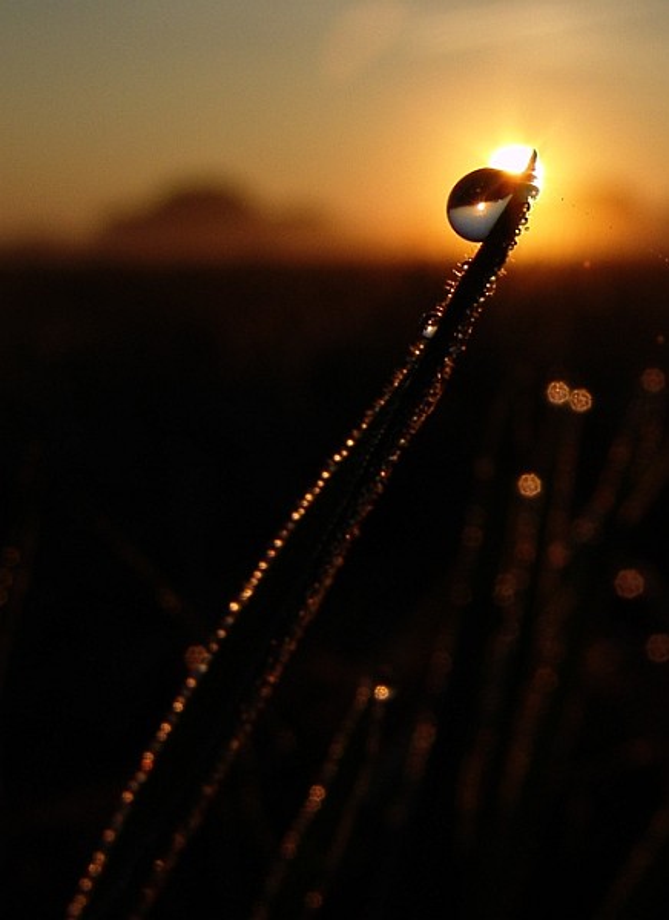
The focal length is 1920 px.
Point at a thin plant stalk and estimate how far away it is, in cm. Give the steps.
Location: (281, 601)
Edge pixels: (91, 914), (533, 160)
Size in pixels = sqrt((533 - 91)^2 + (914 - 160)^2) = 874 px
Real size: about 4.4 cm
Depth = focal length * real size / size in pixels = 1920 * 4.4 / 874 = 9.7 cm
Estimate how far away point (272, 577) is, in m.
0.096
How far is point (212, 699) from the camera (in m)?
0.098
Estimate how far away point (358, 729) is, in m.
0.131
